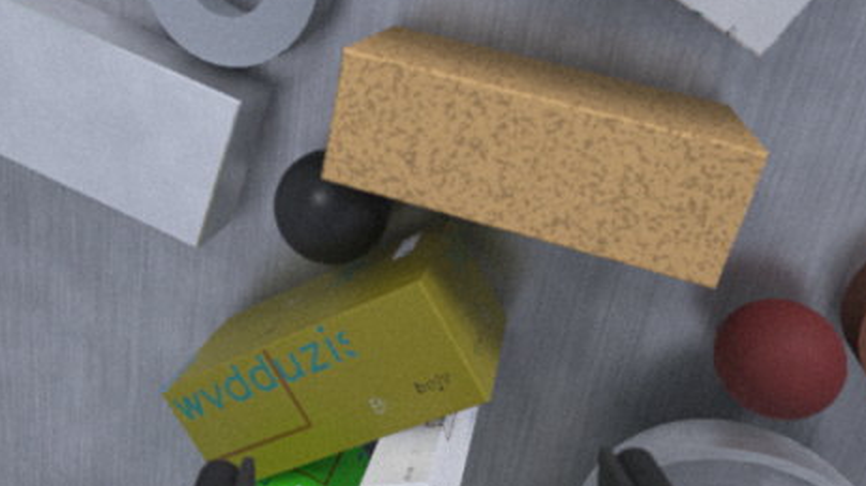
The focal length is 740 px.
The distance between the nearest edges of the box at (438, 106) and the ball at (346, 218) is 0.2 inches.
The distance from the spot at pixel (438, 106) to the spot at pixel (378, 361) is 3.5 inches.
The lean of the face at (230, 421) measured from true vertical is 90 degrees.
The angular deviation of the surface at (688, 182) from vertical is 90 degrees.
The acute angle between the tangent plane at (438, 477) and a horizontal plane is 90 degrees.
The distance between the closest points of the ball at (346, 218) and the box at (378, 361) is 0.2 inches.
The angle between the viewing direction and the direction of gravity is 25 degrees.
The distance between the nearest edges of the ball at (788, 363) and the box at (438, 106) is 1.3 inches.
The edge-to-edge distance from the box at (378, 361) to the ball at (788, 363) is 2.8 inches.
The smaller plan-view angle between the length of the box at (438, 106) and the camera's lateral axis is 13 degrees.
